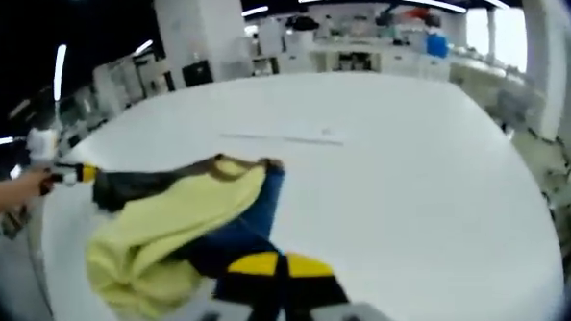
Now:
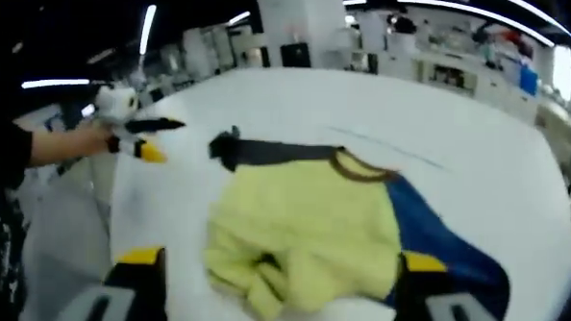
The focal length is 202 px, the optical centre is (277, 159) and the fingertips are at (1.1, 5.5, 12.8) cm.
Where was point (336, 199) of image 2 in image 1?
[212, 205]
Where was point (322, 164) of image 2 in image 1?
[202, 175]
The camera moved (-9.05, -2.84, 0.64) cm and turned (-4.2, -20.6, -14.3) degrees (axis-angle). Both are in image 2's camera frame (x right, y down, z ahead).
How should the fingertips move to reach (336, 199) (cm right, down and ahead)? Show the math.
In image 1: (212, 205)
Lens distortion: too large to triangulate
Depth ≈ 29.0 cm
Right of the camera ≈ 8.9 cm
Down from the camera ≈ 5.9 cm
Offset = (right, down, depth) − fingertips = (8.9, 5.9, 29.0) − (1.1, 5.5, 12.8) = (7.8, 0.4, 16.2) cm
Would closing now pinch that exact spot? no
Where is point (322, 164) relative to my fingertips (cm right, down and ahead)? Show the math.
In image 1: (202, 175)
Lens distortion: too large to triangulate
Depth ≈ 36.6 cm
Right of the camera = (x − centre x) × depth / focal length = (322 − 277) × 36.6 / 202 = 8.2 cm
Down from the camera = (y − centre y) × depth / focal length = (164 − 159) × 36.6 / 202 = 0.9 cm
Offset = (right, down, depth) − fingertips = (8.2, 0.9, 36.6) − (1.1, 5.5, 12.8) = (7.1, -4.6, 23.8) cm
Would closing now pinch that exact spot? no
